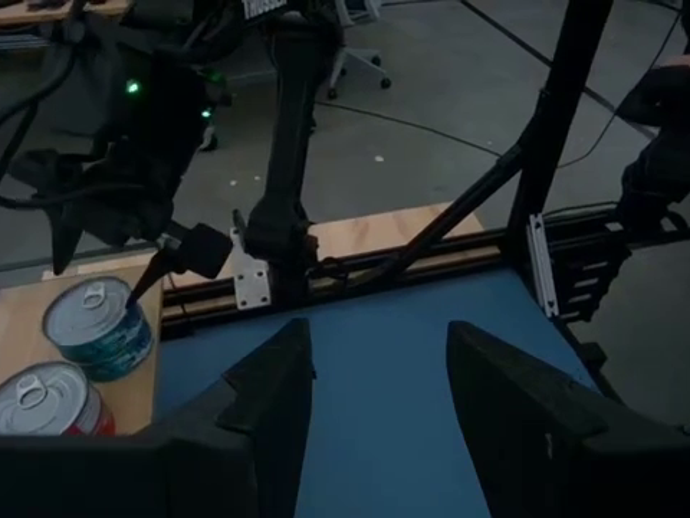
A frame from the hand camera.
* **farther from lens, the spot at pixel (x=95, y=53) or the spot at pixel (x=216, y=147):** The spot at pixel (x=216, y=147).
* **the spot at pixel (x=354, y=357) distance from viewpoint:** 0.64 meters.
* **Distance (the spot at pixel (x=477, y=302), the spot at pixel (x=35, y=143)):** 2.89 meters.
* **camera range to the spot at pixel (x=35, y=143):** 2.66 meters.
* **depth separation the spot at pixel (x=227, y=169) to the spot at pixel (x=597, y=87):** 0.57 meters.
